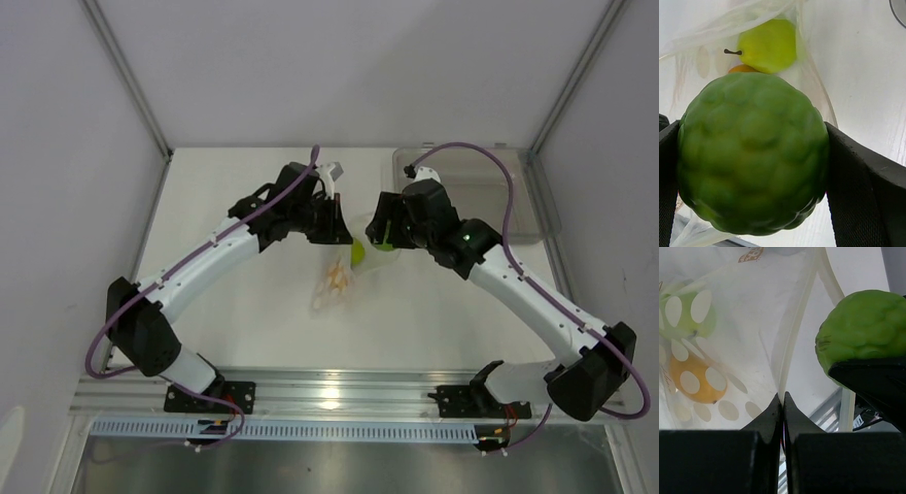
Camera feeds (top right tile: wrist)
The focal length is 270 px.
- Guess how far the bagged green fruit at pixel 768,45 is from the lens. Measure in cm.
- Maybe 36.9cm.
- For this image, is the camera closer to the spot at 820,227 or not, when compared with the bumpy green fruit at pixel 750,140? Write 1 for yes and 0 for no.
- 0
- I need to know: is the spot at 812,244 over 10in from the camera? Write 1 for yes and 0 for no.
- 1
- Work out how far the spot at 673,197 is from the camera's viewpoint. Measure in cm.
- The camera is 12.5cm from the spot at 673,197.
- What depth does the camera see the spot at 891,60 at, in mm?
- 349mm from the camera.
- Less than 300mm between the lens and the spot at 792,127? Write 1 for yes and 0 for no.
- 1
